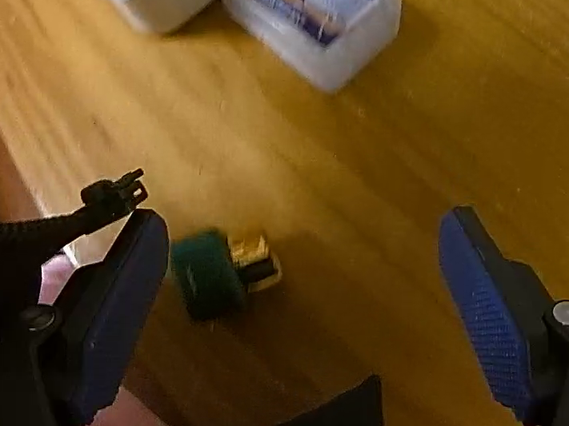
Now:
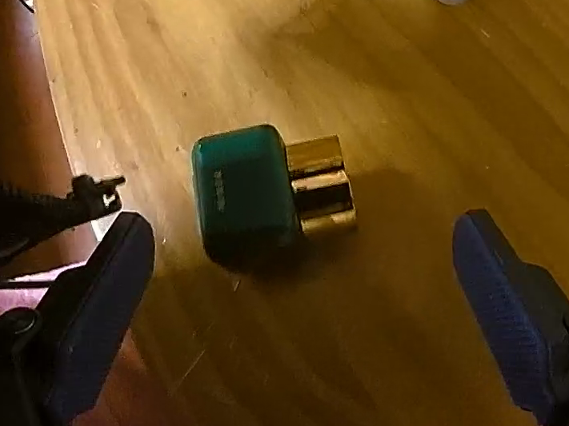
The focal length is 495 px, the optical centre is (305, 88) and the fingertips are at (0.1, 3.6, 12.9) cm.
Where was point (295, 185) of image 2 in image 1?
[236, 265]
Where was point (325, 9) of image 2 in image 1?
[234, 109]
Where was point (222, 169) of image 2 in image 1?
[189, 264]
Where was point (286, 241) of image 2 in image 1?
[240, 300]
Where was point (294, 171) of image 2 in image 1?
[234, 256]
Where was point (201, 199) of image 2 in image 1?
[178, 279]
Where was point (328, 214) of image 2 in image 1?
[263, 278]
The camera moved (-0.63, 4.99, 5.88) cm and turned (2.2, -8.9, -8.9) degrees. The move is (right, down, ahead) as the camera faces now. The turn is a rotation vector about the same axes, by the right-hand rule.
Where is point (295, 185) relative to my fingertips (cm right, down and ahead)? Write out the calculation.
In image 1: (236, 265)
Lens distortion: too large to triangulate
Estimated depth ≈ 13.5 cm
Right of the camera = (x − centre x) × depth ÷ focal length = (295 − 305) × 13.5 ÷ 495 = -0.3 cm
Down from the camera = (y − centre y) × depth ÷ focal length = (185 − 88) × 13.5 ÷ 495 = 2.6 cm
From the fingertips = (right, down, depth) − fingertips = (-0.3, 2.6, 13.5) − (0.1, 3.6, 12.9) = (-0.4, -1.0, 0.6) cm
Would the fingertips close on that exact spot? maybe
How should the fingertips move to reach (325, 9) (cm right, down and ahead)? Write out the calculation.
In image 1: (234, 109)
Lens distortion: small
Without the rotation = (234, 109) rotated by (-2.2, 8.9, 8.9) degrees = (307, 123)
Parallax in y = 123 − 9 = 114 px
Pixels from centre = 123 − 88 = 35 px
Depth = (focal length × move down − pixels from centre × move ahead) ÷ parallax = (495 × 4.99 − 35 × 5.88) ÷ 114 = (2470.05 − 205.8) ÷ 114 = 2264.25 ÷ 114 = 19.9 cm
Right of the camera = (x − centre x) × depth ÷ focal length = (325 − 305) × 19.9 ÷ 495 = 0.8 cm
Down from the camera = (y − centre y) × depth ÷ focal length = (9 − 88) × 19.9 ÷ 495 = -3.2 cm
From the fingertips = (right, down, depth) − fingertips = (0.8, -3.2, 19.9) − (0.1, 3.6, 12.9) = (0.7, -6.8, 7.0) cm
Would the fingertips close on that exact spot? no
